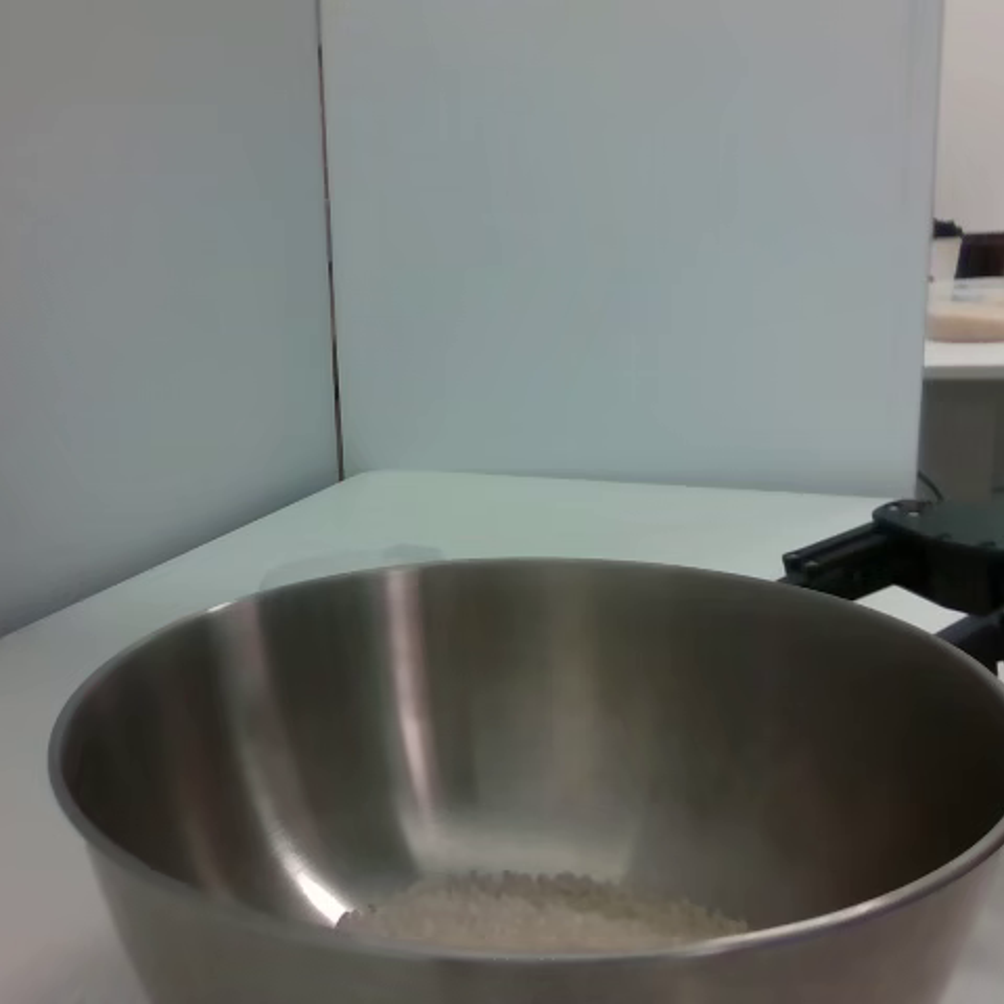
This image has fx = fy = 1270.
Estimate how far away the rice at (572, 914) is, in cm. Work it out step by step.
True size ≈ 10.5 cm
Edge pixels: (350, 914), (722, 914)
Apparent size = 722 - 350 = 372 px
Distance from the camera = focal length × true size / apparent size = 1270 × 10.5 / 372 = 35.8 cm
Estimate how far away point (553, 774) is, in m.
0.398
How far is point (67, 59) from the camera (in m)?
0.670
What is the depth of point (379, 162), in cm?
90.0
